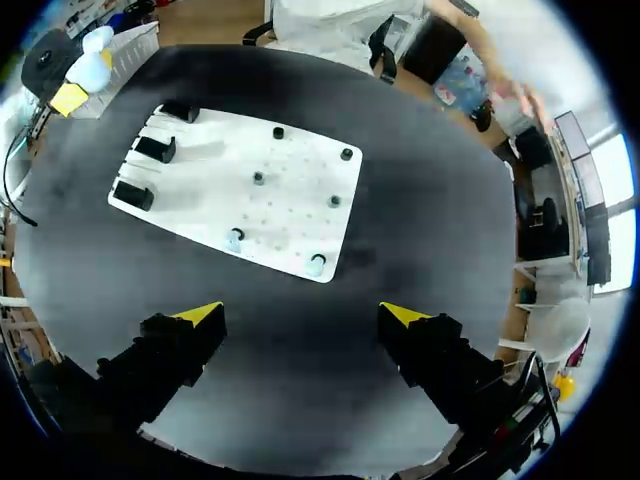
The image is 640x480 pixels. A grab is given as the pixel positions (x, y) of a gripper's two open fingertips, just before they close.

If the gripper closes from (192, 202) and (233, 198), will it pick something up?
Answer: No

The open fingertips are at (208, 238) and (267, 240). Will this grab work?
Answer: Yes

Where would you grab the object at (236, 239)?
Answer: [[220, 243], [254, 241]]

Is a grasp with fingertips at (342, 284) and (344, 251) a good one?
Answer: No

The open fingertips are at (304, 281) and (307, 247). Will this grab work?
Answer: No

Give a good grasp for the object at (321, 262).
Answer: [[308, 232], [321, 299]]

